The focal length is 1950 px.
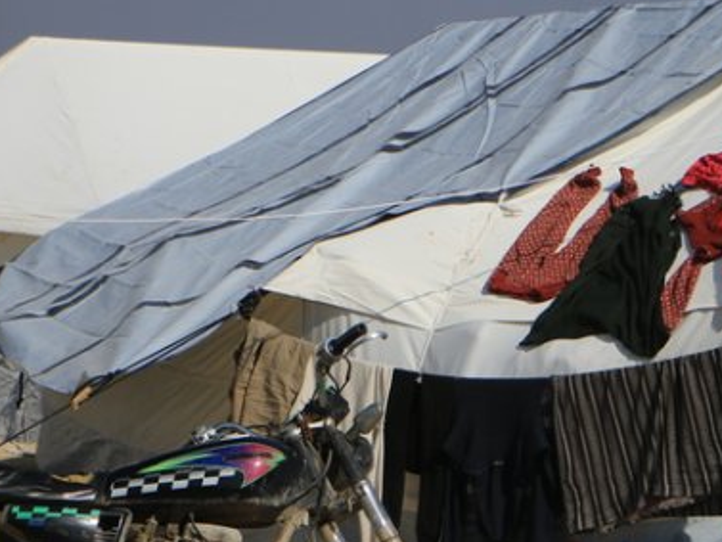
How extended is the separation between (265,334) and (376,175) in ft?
6.57

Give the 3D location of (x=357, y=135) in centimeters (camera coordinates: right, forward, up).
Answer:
(-2, 1205, 83)

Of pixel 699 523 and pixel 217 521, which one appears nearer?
pixel 217 521

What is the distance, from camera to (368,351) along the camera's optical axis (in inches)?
359

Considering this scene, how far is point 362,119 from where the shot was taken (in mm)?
12278

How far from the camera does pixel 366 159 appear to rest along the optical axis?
444 inches

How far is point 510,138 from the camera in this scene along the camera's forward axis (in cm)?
1070

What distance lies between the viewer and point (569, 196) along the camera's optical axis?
9462 millimetres

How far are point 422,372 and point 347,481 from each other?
2941 millimetres

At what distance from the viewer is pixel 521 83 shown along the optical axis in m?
11.5

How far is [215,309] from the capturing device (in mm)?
9409

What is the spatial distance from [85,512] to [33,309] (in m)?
5.74

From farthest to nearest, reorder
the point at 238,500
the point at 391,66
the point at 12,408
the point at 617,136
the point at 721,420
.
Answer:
the point at 12,408 > the point at 391,66 > the point at 617,136 > the point at 721,420 > the point at 238,500

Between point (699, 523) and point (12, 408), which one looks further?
point (12, 408)

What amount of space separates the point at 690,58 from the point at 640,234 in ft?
7.23

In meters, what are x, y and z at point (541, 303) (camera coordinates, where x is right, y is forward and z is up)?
(0.82, 8.91, -0.15)

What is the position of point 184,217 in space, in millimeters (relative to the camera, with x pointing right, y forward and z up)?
(-1036, 11677, 314)

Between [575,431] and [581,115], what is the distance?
2.80m

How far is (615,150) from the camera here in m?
9.98

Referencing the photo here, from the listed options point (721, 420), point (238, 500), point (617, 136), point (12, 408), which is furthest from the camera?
point (12, 408)

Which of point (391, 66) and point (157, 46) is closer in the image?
point (391, 66)

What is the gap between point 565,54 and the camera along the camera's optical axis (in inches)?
456

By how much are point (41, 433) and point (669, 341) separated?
581 cm
